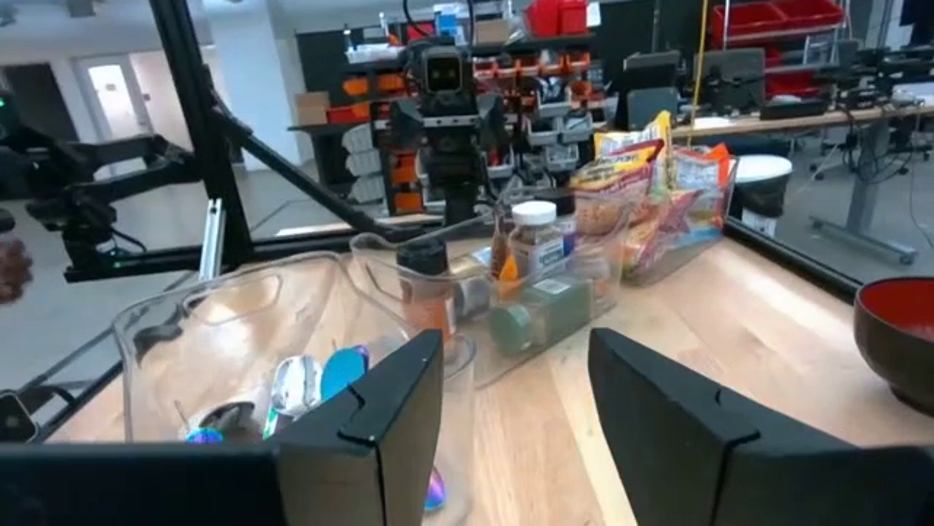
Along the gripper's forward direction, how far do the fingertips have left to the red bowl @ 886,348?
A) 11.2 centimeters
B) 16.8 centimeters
B
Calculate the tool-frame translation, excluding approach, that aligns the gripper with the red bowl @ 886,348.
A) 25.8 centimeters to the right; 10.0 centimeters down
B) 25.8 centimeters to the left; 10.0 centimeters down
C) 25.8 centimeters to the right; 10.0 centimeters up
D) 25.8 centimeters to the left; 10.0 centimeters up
A
